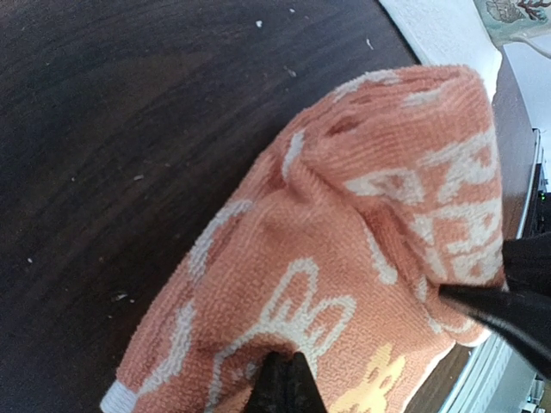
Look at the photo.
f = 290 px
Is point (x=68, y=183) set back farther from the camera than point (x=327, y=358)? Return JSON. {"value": false}
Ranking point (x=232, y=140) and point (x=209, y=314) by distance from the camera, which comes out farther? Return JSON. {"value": "point (x=232, y=140)"}
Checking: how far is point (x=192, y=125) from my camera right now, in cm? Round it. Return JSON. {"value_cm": 9}
